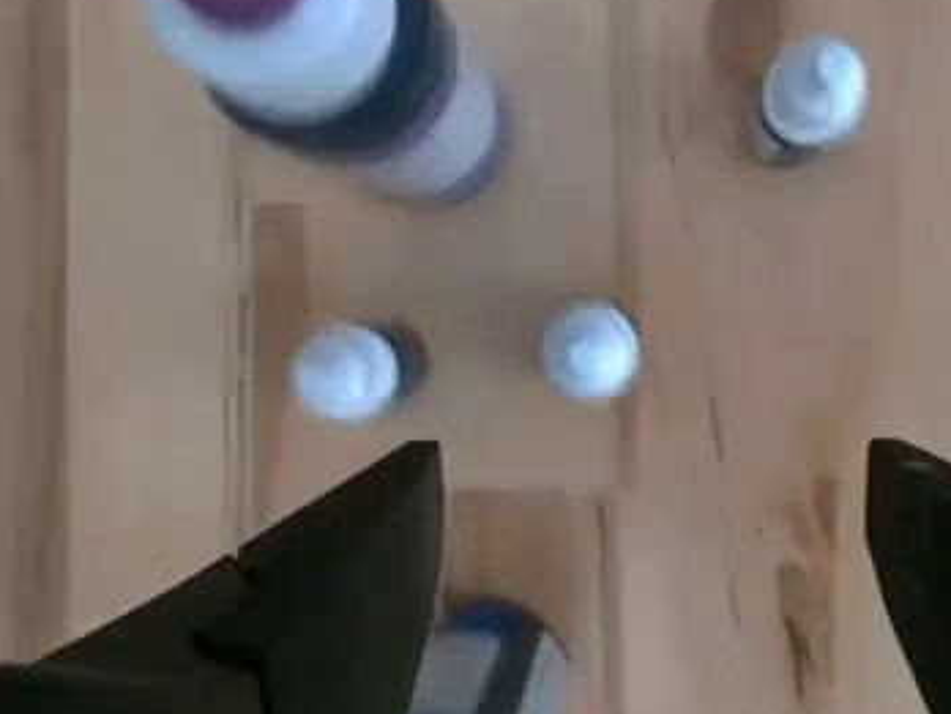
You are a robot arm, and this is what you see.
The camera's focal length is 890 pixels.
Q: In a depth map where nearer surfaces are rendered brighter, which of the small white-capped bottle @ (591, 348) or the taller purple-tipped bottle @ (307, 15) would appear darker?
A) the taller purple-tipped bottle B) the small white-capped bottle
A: B)
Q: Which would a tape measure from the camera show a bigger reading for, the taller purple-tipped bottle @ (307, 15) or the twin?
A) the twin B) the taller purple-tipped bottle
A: A)
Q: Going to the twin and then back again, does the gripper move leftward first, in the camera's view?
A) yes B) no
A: A)
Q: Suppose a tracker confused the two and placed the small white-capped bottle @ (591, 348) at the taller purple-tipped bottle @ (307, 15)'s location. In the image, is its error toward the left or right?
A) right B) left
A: B)
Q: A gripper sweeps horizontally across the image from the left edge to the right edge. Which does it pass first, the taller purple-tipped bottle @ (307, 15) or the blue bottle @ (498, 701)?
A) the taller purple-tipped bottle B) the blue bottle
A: A)
